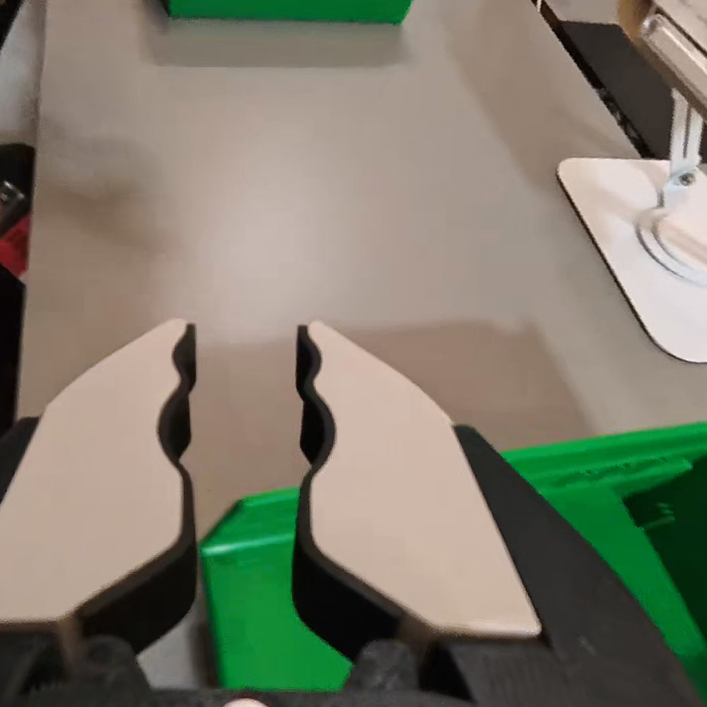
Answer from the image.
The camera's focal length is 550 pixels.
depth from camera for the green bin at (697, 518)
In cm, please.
35.5 cm, roughly.

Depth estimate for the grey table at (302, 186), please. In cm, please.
46.3 cm.

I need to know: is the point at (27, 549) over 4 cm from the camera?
yes

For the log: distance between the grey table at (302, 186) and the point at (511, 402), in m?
0.237 m or so.

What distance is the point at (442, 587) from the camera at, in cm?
Close to 7.2 cm.

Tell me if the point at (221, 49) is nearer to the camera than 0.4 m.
no

